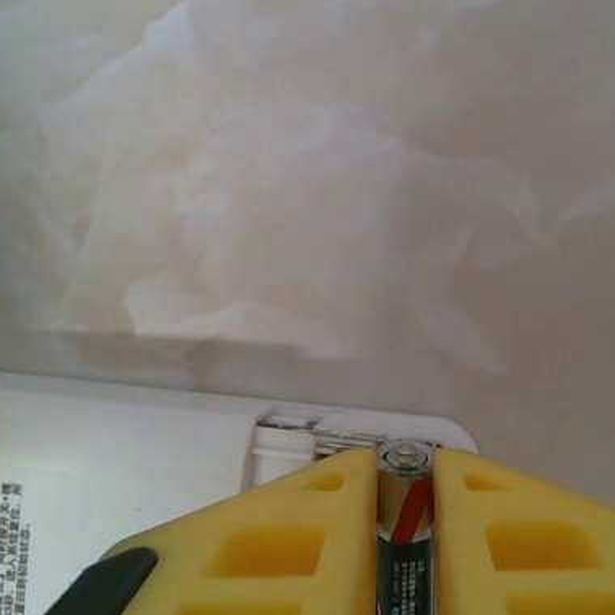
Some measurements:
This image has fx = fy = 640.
Q: Move the end effector until it points at the battery — how far in each direction, sideways and vertical (cm)? Count right and down as positive.
A: [0.0, 1.0]
